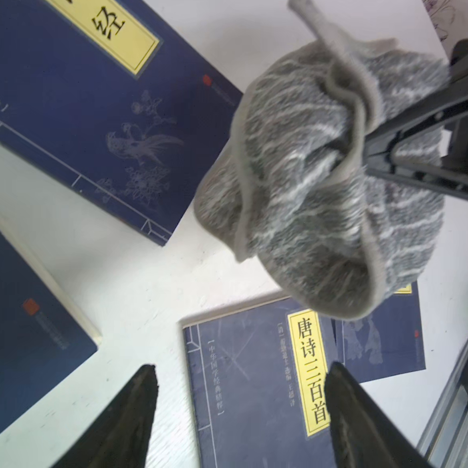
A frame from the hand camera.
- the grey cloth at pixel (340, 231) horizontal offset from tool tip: 4.3 cm to the right.
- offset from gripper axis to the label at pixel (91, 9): 10.7 cm to the left, then 12.9 cm up.
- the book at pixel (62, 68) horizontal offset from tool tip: 11.8 cm to the left.
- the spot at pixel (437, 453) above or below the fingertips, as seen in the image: Below.
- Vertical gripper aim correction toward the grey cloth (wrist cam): Up.
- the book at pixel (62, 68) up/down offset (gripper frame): 9.4 cm up.
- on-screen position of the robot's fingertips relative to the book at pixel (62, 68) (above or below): Below.
